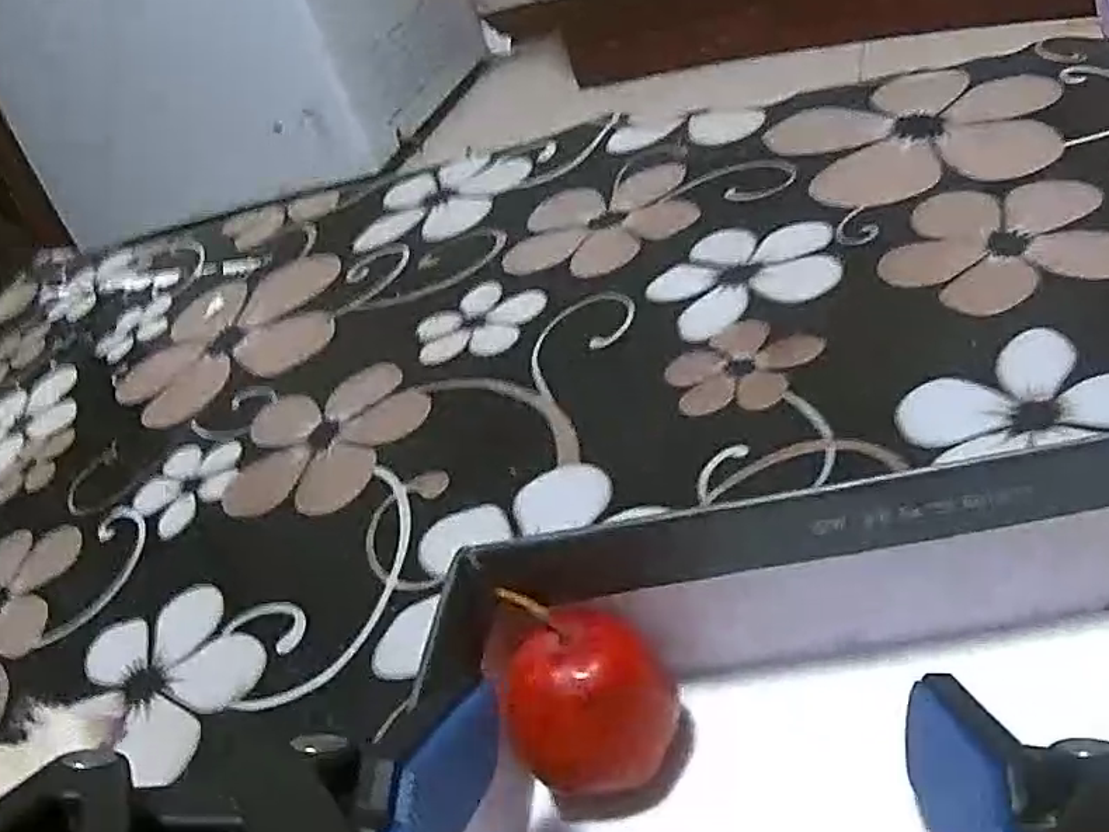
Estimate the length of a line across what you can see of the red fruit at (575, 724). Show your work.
Actual size ≈ 3.5 cm
Edges: (562, 798), (597, 605)
Apparent size = √((597 - 562)² + (798 - 605)²) = 196 px
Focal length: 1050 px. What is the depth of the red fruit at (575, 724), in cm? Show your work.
Depth = focal length × actual size / apparent size = 1050 × 3.5 / 196 = 18.8 cm
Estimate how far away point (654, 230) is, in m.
0.344
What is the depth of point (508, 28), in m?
2.047
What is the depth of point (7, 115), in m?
1.674
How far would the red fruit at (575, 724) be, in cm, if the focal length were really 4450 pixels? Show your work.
Depth = focal length × actual size / apparent size = 4450 × 3.5 / 196 = 79.5 cm
